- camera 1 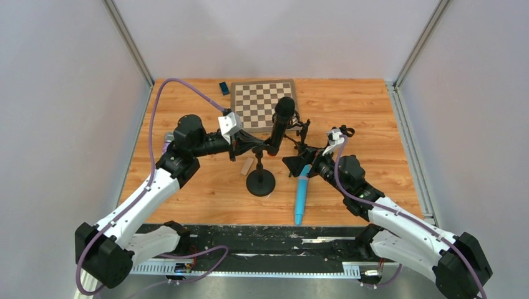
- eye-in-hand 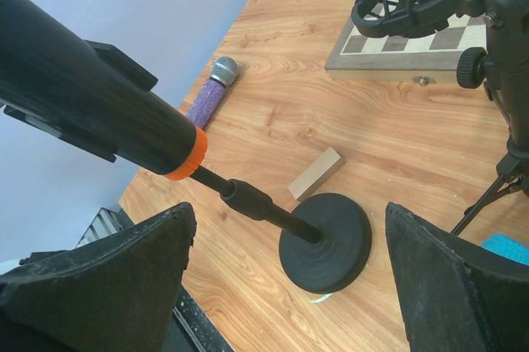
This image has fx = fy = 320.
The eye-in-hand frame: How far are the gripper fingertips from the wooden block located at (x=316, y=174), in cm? Around 24.2 cm, I'd say.
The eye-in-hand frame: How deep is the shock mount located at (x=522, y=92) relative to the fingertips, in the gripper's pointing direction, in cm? 5.3 cm in the pointing direction.
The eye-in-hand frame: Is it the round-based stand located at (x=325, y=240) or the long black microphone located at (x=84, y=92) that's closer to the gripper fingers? That's the long black microphone.
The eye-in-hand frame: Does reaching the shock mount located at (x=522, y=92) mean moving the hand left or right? Should be right.
